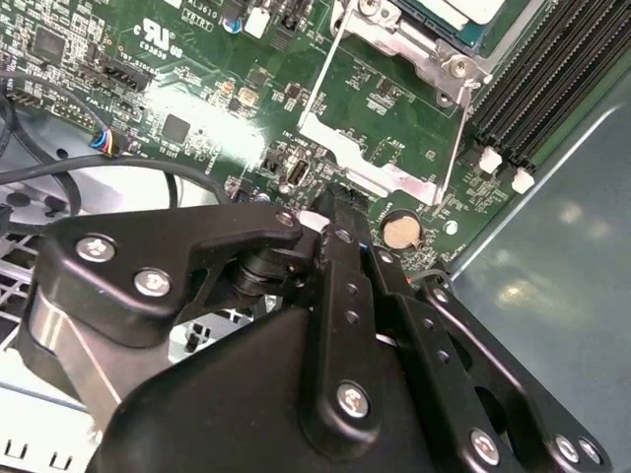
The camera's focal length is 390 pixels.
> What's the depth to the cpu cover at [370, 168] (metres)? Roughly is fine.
The distance between the lens and the cpu cover at [370, 168] is 0.19 metres.
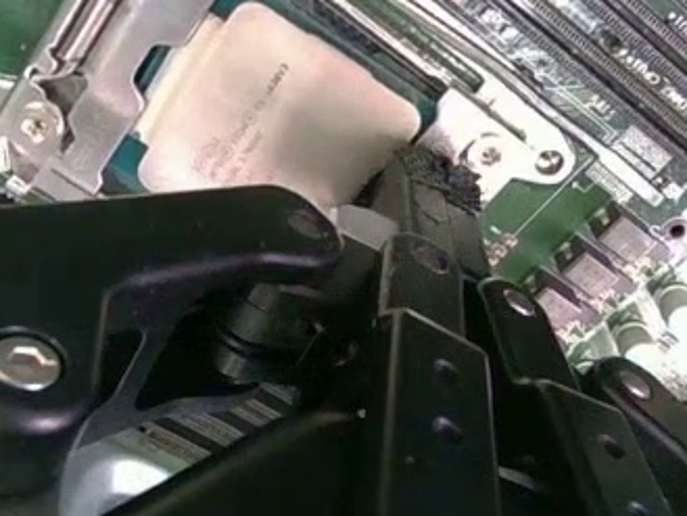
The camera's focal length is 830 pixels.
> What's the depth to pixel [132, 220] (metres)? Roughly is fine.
The distance between the lens and pixel [132, 220] is 0.09 metres.
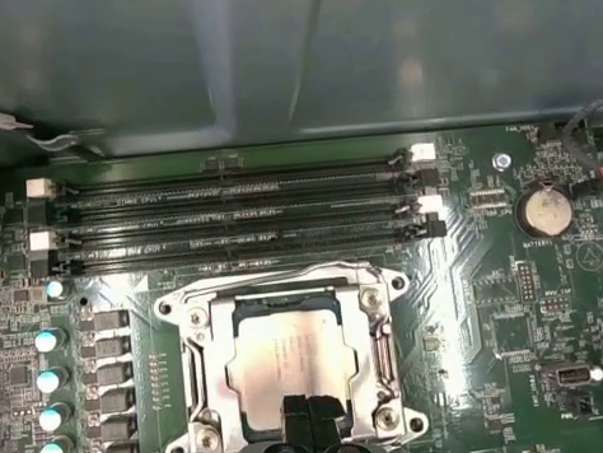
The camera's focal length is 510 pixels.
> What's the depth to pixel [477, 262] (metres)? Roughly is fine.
The distance between the lens and pixel [477, 262] is 0.21 metres.
